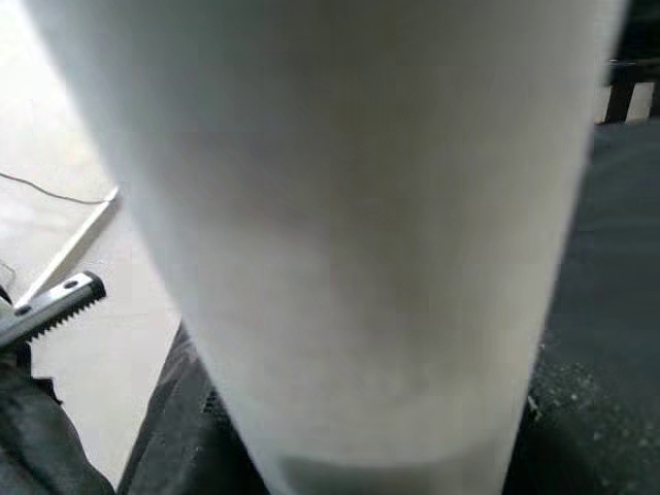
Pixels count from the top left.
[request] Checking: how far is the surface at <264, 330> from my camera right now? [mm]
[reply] approx. 55 millimeters
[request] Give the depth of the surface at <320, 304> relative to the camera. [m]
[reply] approx. 0.051 meters
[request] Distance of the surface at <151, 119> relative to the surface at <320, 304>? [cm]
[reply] approx. 2.8 centimeters
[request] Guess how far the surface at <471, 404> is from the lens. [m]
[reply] approx. 0.060 meters
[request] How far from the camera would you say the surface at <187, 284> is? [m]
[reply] approx. 0.054 meters
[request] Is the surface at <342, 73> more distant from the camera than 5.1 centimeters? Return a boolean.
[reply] false
